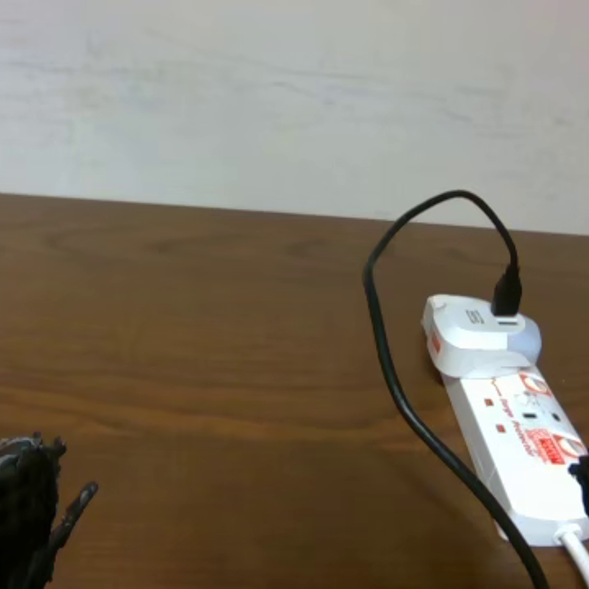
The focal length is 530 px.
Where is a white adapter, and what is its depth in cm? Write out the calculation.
Position in the image: (485, 346)
Endpoints: (467, 298), (562, 540)
Span in the image = √((562 − 467)² + (540 − 298)²) = 260 px
Physical span ≈ 15.6 cm
Depth = focal length × physical span / span in the image = 530 × 15.6 / 260 = 31.8 cm
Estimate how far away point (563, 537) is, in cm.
26.4
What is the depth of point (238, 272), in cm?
49.0
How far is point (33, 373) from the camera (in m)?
0.356
